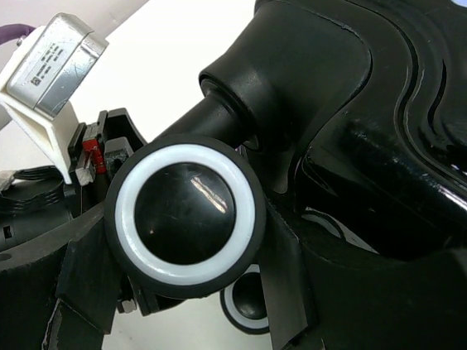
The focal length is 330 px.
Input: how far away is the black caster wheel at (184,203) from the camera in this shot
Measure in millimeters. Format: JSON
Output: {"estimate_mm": 106}
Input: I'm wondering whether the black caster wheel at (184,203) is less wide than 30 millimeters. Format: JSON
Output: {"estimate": false}
